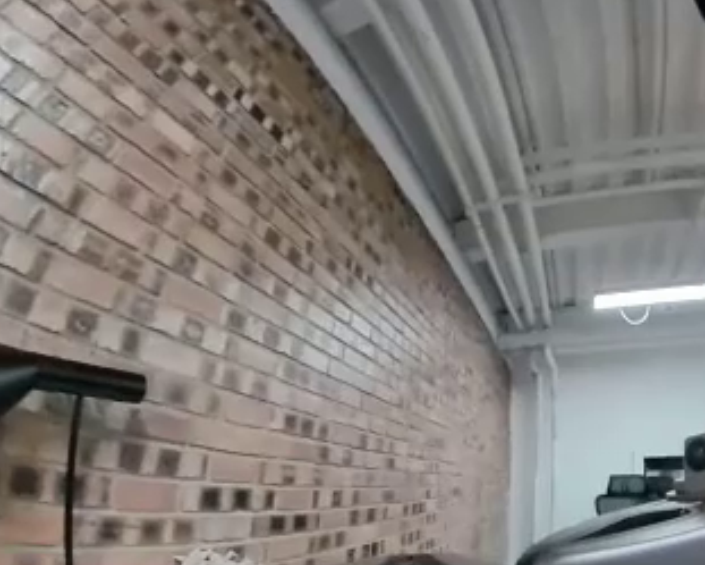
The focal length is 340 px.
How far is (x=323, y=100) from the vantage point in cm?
118.1

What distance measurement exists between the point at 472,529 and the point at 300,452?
1.712 m

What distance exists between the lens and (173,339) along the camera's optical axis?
59.4 cm

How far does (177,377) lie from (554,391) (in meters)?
3.418

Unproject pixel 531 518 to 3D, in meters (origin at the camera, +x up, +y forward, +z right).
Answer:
(-2.182, 2.440, 1.699)

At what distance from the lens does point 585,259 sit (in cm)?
253.7

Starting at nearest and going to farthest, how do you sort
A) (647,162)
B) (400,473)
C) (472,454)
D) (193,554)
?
(193,554)
(400,473)
(647,162)
(472,454)

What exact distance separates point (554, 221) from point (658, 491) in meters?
2.173

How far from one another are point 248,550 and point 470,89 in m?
1.994

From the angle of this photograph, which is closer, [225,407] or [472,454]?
[225,407]

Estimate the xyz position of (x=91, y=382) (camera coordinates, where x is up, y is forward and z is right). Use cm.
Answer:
(-10.7, 39.0, -34.5)

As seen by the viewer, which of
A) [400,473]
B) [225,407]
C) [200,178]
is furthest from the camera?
[400,473]

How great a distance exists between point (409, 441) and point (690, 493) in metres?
1.249

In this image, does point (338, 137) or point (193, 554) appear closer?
point (193, 554)

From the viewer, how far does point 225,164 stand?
78.7 cm

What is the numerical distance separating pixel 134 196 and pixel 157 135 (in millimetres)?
145

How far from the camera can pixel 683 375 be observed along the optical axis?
2.339 meters

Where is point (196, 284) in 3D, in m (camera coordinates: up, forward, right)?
(0.005, 0.663, -0.303)

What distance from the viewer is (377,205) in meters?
1.373

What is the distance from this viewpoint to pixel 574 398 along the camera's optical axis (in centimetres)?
279.3

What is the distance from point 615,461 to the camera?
7.470ft

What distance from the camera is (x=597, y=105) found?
153.0 cm

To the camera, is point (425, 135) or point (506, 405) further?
point (506, 405)
